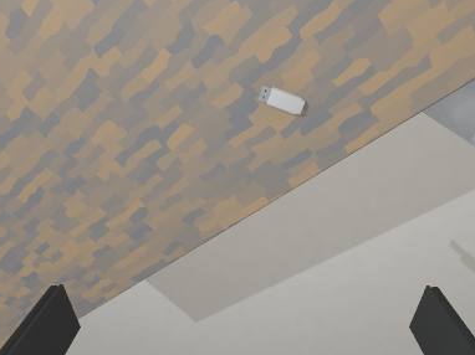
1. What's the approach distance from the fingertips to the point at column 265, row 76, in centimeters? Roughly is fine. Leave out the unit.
25
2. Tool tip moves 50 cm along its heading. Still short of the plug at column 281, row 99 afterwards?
nope
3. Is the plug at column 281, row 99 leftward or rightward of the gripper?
right
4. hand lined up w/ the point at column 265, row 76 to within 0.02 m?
nope
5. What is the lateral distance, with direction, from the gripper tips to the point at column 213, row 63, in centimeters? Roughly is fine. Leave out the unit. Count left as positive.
3
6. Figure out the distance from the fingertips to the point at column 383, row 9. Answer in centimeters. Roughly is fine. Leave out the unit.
28
